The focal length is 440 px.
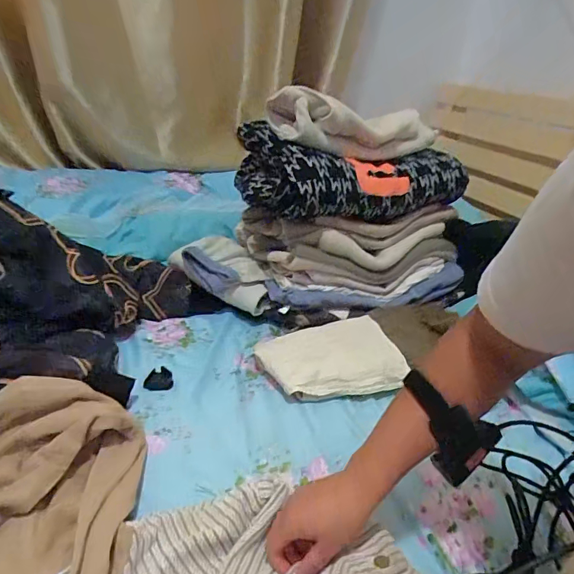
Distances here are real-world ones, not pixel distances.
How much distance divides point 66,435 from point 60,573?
13.6 cm

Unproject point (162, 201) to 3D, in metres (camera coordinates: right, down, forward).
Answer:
(-0.260, -0.179, 0.912)

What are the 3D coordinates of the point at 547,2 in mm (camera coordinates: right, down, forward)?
(860, -942, 1441)

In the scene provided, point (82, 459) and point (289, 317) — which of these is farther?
point (289, 317)

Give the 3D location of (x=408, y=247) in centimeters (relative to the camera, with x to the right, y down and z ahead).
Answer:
(23.2, -7.5, 83.3)

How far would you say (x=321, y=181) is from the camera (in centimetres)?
67.6

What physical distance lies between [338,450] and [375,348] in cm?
18.0

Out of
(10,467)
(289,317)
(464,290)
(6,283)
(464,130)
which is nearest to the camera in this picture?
(10,467)

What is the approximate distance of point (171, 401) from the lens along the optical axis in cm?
60.7

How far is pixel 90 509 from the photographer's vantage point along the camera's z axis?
44.4 cm

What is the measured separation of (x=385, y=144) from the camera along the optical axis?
79.6cm

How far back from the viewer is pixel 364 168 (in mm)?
747

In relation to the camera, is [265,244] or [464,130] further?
[464,130]

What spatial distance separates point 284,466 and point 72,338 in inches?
13.90

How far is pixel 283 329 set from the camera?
30.26 inches

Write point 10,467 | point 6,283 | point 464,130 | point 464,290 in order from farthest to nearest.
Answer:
point 464,130
point 464,290
point 6,283
point 10,467

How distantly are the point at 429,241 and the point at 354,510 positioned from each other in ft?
1.900

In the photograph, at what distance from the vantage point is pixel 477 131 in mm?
1197

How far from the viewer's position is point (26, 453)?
46.9cm

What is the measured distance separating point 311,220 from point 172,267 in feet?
0.895

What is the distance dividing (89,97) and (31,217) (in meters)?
0.423

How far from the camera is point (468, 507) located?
50.4 centimetres

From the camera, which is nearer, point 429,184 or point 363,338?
point 363,338
